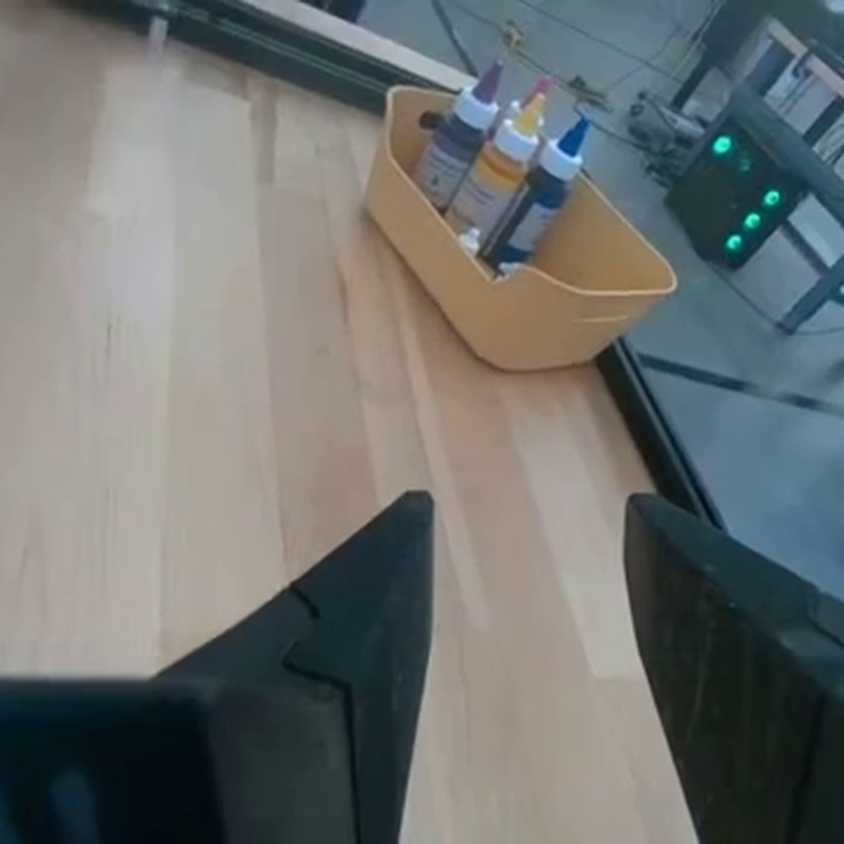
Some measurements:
Operator: Question for the scene: gripper goes 1000 millimetres ahead in its facing direction — is the blue-capped bottle near (531, 214) still beyond it? Yes or no?
Robot: No
